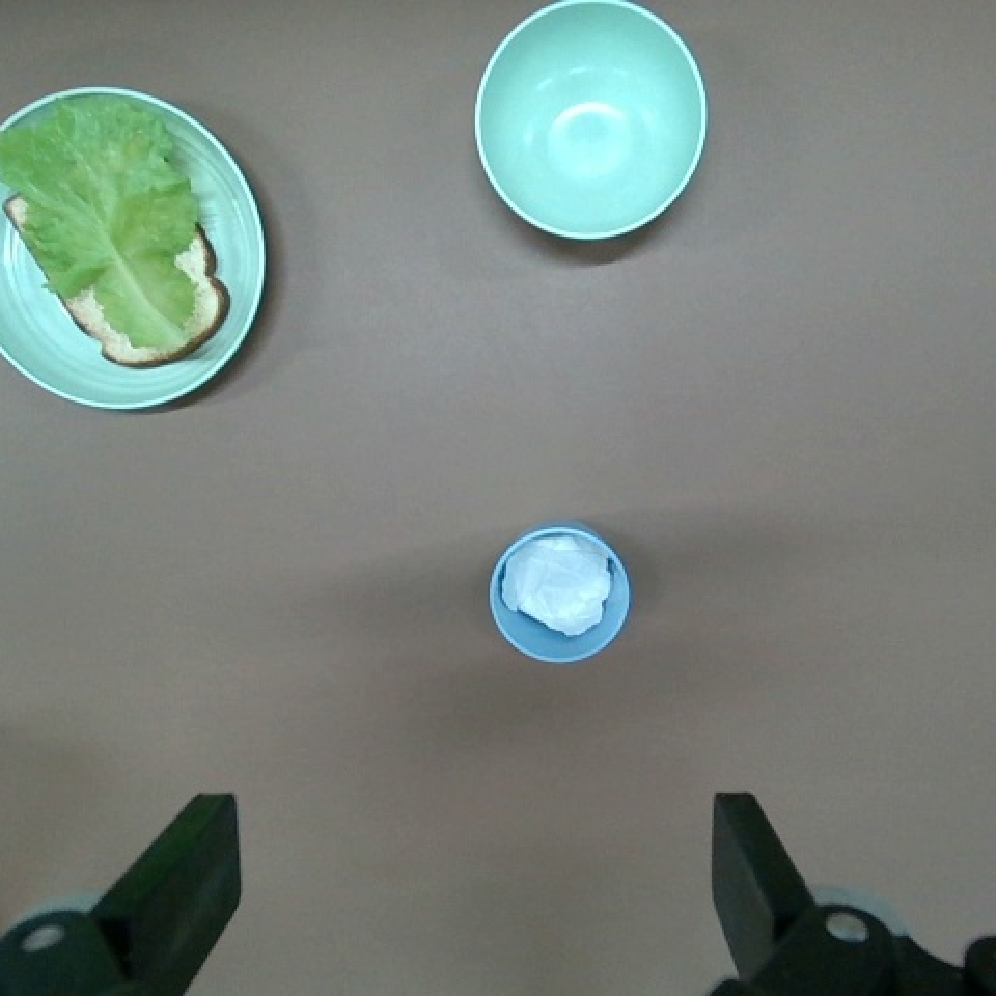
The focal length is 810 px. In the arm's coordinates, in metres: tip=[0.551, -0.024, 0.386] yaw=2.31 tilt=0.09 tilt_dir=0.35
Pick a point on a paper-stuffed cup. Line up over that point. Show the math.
Paper-stuffed cup: pixel (563, 594)
Spot straight below the gripper: (533, 501)
Error right in the picture ≈ 0.019 m
Error up in the picture ≈ -0.050 m
Picture right, in the arm's axes = (cos(yaw), sin(yaw)) = (cos(2.31), sin(2.31)) = (-0.674, 0.739)
Picture up, in the arm's axes = (-sin(yaw), cos(yaw)) = (-0.739, -0.674)
Move = error right × picture right + error up × picture up = 0.019 × (-0.674, 0.739) + (-0.050) × (-0.739, -0.674) = (0.024, 0.048) m
Target = tip + move = (0.551, -0.024) + (0.024, 0.048) = (0.575, 0.024) m
Length of the move = √(0.024² + 0.048²) = 0.054 m
Lined up already (within 0.02 m)? 0.054 ≥ 0.02, so no
